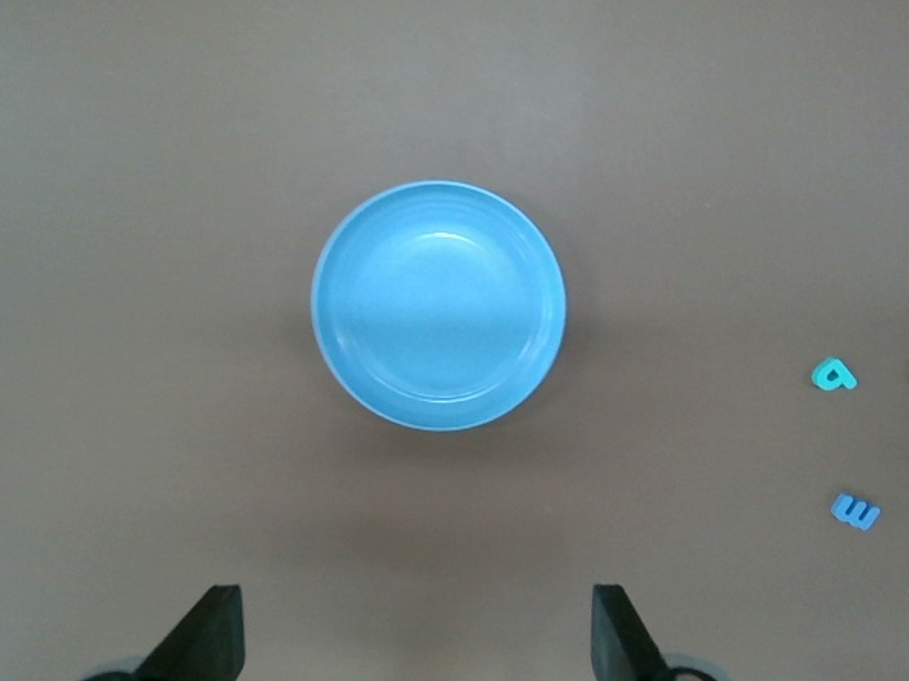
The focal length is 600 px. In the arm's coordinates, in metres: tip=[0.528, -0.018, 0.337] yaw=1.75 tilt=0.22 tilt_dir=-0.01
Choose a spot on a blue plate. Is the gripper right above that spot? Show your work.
Blue plate: at (439, 306)
Going straight down, the gripper lands at: (459, 325)
Error right in the image: about -0.016 m
Error up in the image: about 0.015 m
Image right, in the arm's axes = (cos(yaw), sin(yaw)) = (cos(1.75), sin(1.75)) = (-0.178, 0.984)
Image up, in the arm's axes = (-sin(yaw), cos(yaw)) = (-0.984, -0.178)
Move = error right * image right + error up * image up = -0.016 * (-0.178, 0.984) + 0.015 * (-0.984, -0.178) = (-0.012, -0.018) m
New position = tip + move = (0.528, -0.018) + (-0.012, -0.018) = (0.516, -0.036) m
Distance to move = sqrt((-0.012)^2 + (-0.018)^2) = 0.022 m
Lined up (within 0.02 m)? 0.022 >= 0.02, so no
